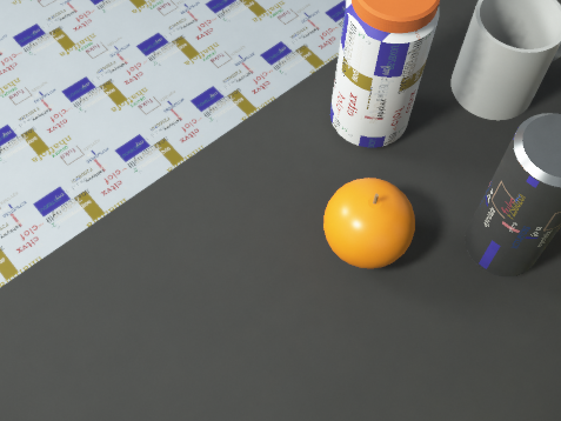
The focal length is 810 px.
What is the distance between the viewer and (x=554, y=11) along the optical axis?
0.61 meters

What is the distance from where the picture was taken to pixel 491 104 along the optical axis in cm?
63.8

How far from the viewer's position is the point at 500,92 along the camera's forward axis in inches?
24.53

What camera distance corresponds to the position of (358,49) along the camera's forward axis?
0.54 m

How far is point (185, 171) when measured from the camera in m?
0.62

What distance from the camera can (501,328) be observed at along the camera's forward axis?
1.867 feet

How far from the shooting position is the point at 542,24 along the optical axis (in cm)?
62.7

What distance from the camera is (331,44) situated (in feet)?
4.91
